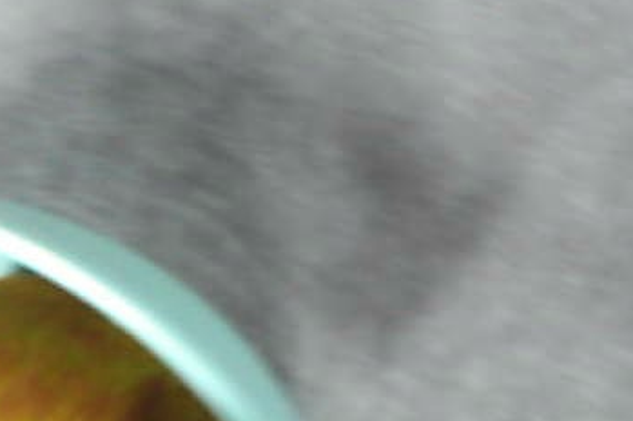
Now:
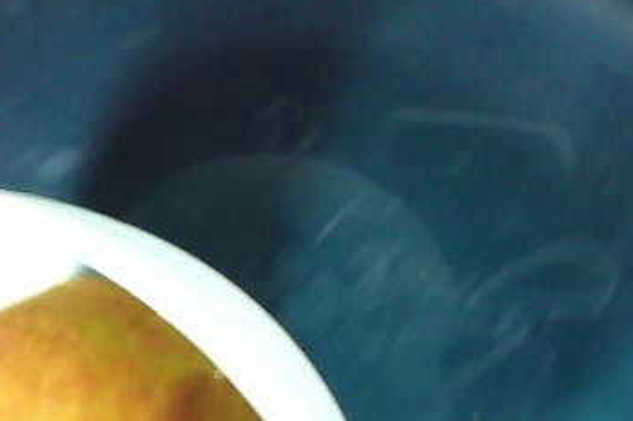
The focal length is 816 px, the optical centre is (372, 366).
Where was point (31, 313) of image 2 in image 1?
moved
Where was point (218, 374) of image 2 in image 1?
moved
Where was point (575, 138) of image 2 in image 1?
out of view
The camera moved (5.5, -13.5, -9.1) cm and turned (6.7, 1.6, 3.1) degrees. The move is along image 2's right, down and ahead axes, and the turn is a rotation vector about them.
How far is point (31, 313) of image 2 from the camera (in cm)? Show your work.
Same point in image 1: it moved, so can't triangulate
Depth by eye ≈ 12.2 cm
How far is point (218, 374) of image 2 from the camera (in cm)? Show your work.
Same point in image 1: it moved, so can't triangulate
Depth by eye ≈ 12.4 cm
